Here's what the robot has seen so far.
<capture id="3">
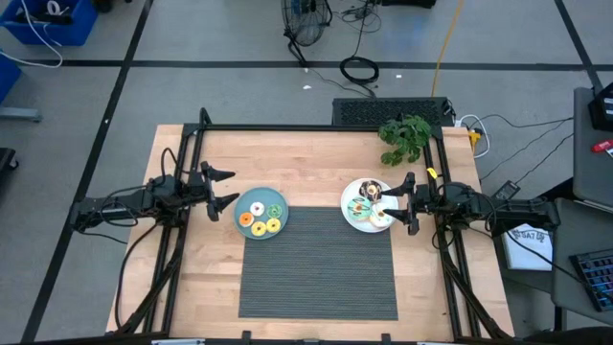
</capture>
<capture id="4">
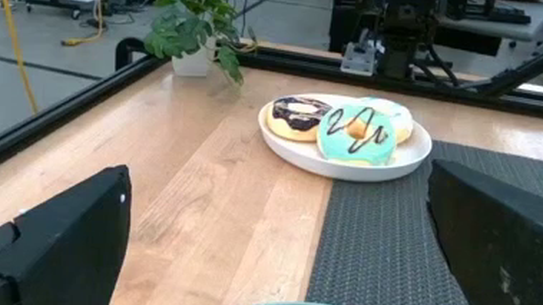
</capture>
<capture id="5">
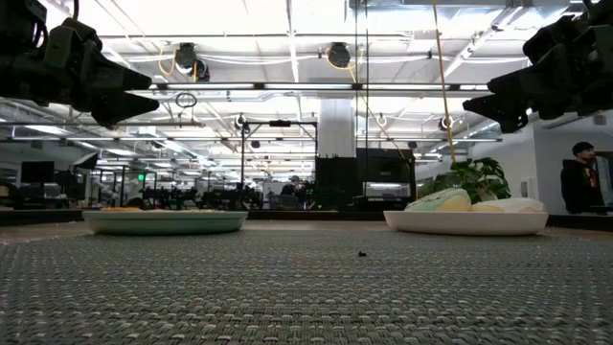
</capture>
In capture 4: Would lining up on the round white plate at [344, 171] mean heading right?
Yes

